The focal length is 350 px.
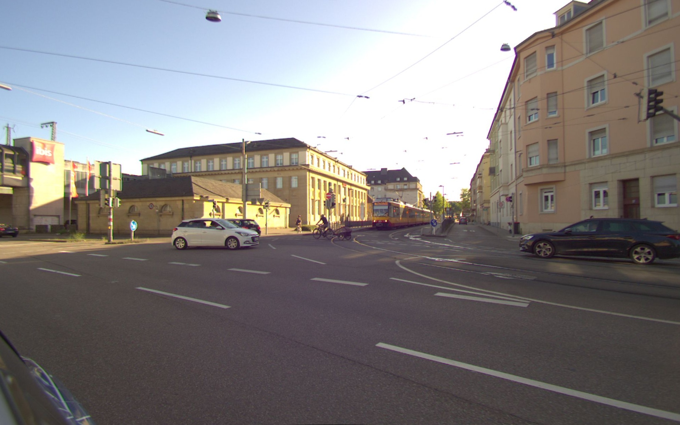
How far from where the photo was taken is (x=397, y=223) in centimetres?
3980

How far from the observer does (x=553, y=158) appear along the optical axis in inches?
1011

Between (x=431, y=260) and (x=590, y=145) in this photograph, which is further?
(x=590, y=145)

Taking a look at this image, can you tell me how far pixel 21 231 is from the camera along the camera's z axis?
35.2 metres

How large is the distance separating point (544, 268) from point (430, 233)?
2265 centimetres

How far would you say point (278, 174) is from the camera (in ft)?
198

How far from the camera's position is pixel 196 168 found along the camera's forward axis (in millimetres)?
66698

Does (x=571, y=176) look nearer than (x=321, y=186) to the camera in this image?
Yes

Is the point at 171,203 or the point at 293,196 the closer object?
the point at 171,203

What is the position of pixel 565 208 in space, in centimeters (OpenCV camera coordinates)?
(1642, -17, 2513)

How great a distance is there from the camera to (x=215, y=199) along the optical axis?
36.4 meters

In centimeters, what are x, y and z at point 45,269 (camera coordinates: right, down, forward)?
(-872, 171, 1066)

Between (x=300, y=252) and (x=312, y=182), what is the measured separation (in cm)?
4738

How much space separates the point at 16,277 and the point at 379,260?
393 inches

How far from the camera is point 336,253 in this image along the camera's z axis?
46.4ft

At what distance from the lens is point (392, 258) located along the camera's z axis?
12.0 metres

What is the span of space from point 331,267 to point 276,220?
4006 cm

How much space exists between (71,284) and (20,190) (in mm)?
47002

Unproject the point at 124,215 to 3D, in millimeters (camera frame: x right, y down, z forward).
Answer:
(-21893, 465, 36709)

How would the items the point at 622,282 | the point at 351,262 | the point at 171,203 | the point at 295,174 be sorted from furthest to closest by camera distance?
1. the point at 295,174
2. the point at 171,203
3. the point at 351,262
4. the point at 622,282

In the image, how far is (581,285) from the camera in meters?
7.17

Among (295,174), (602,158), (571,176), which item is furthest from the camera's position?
(295,174)

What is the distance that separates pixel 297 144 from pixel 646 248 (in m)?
54.2
